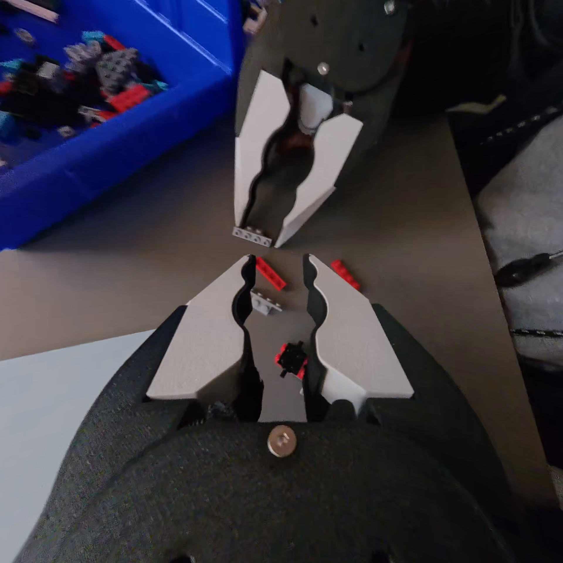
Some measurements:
Measured from the camera, pixel x=125, y=277 is 16.8 centimeters away.
Measured from the camera, pixel x=65, y=298 is 15.5 centimeters away.
Measured from the camera, pixel x=278, y=349 is 17.5 centimeters away.
